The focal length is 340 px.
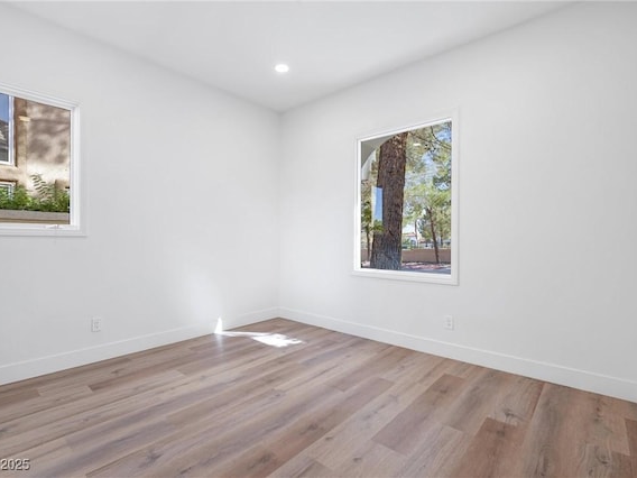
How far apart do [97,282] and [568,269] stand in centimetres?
388

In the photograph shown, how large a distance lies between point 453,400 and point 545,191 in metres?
1.72

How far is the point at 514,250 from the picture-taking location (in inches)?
107

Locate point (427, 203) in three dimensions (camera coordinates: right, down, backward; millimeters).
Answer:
(1112, -358, -3388)

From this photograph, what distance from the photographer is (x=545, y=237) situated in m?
2.58

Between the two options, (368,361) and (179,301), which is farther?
(179,301)

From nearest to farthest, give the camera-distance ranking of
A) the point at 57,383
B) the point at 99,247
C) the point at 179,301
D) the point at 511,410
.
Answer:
1. the point at 511,410
2. the point at 57,383
3. the point at 99,247
4. the point at 179,301

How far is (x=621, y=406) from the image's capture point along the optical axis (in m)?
2.17

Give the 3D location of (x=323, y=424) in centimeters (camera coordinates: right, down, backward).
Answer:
(3, 111, -201)

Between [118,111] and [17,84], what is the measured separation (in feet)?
2.29

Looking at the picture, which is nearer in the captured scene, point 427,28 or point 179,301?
point 427,28

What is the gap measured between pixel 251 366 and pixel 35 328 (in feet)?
5.65

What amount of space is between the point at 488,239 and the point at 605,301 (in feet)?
2.92

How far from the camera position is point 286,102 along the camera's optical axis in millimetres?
4357

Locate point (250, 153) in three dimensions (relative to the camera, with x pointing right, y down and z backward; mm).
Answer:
(-872, -1105, -4347)

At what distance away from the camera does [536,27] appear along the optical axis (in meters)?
2.64

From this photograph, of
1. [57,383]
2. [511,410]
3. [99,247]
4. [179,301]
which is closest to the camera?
[511,410]

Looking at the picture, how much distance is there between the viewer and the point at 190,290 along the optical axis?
147 inches

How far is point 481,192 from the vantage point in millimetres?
2917

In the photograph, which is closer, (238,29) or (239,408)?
(239,408)

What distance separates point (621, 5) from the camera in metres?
2.29

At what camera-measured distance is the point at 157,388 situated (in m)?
2.50

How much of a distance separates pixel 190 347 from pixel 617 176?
3883mm
